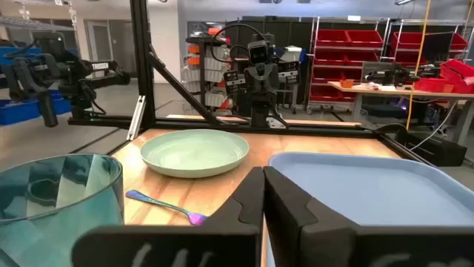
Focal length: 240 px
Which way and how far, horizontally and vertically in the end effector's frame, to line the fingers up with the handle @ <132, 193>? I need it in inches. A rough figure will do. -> It's 8 in left and 7 in down in the gripper's frame.
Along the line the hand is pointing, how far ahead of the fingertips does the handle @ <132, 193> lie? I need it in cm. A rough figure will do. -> Approx. 26 cm.
